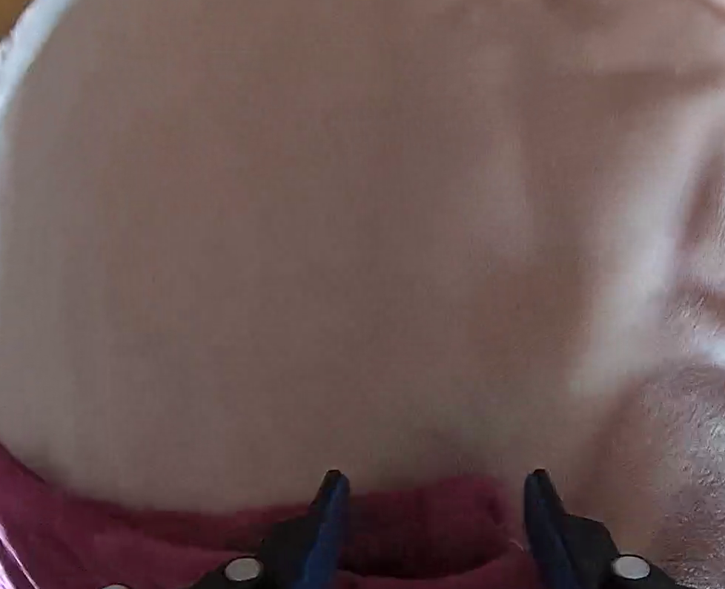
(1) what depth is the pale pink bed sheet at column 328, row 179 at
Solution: Approximately 0.154 meters
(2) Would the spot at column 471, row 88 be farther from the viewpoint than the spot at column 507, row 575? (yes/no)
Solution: Yes
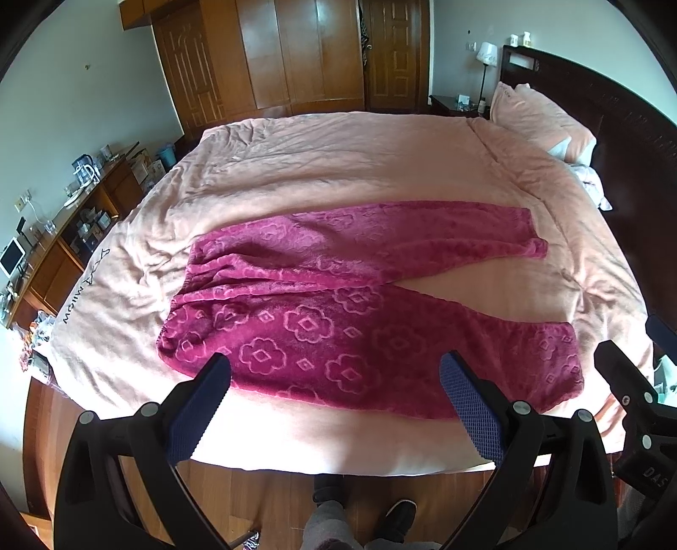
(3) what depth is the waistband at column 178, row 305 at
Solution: Approximately 0.510 meters
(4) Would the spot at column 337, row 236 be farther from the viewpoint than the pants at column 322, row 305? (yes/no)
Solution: Yes
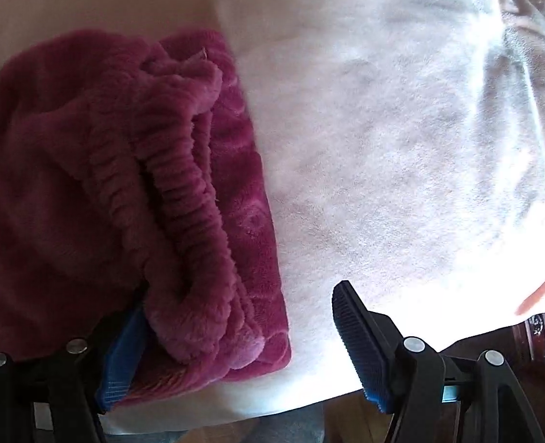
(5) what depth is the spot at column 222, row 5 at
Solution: Approximately 0.218 meters
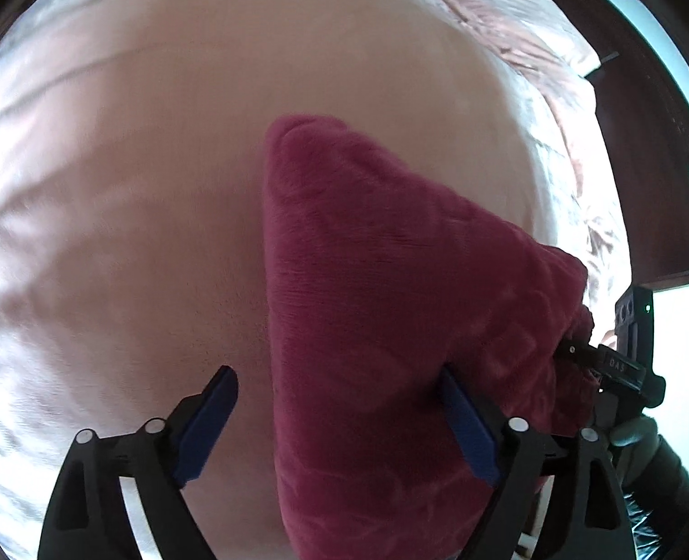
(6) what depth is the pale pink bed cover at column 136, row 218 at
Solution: Approximately 0.118 meters
